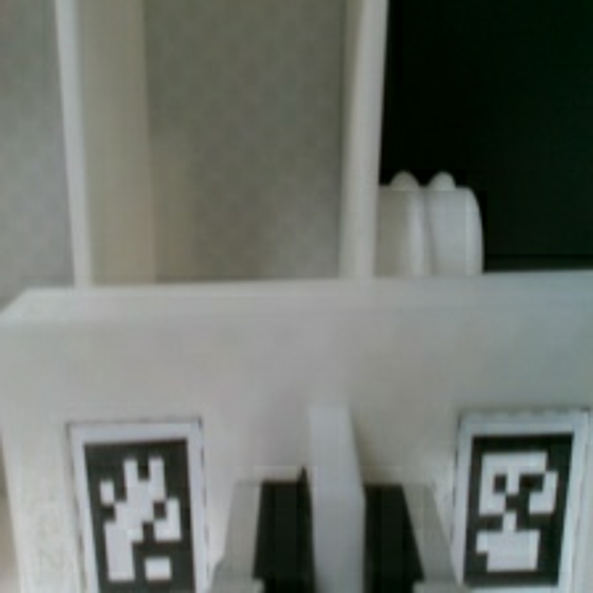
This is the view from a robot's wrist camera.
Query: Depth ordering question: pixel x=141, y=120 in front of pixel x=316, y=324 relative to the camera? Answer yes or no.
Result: No
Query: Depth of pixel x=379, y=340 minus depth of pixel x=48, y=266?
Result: Something like -60 mm.
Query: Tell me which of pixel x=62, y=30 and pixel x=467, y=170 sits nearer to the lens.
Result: Pixel x=62, y=30.
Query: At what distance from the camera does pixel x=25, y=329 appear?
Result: 72 mm or so.
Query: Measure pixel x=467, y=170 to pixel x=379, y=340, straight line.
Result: 70 mm or so.
